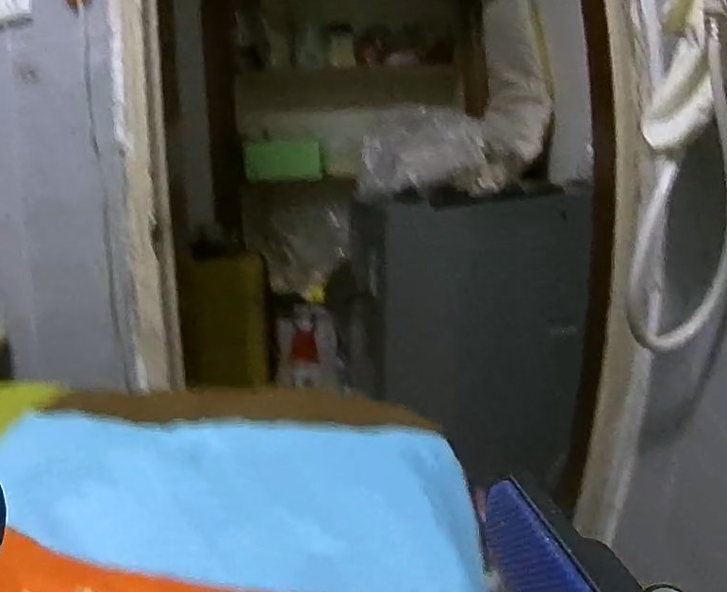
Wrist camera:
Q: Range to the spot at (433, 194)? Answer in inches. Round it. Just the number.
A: 48
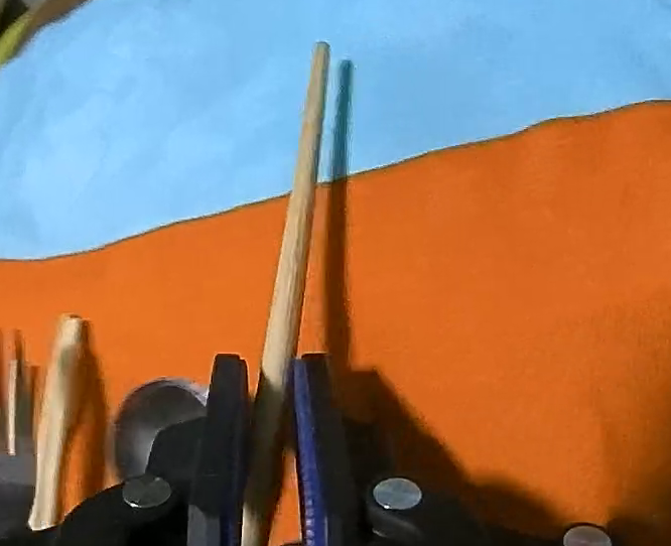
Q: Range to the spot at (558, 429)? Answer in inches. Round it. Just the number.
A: 4
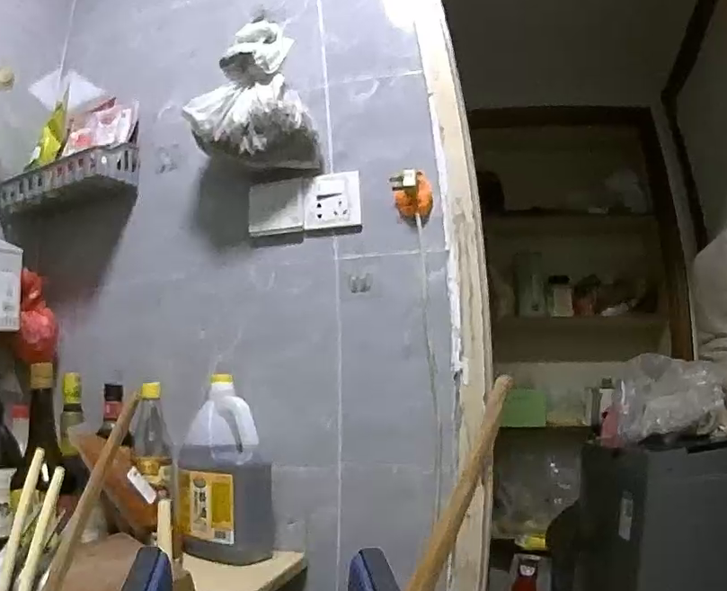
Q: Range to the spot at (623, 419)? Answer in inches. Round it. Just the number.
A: 45
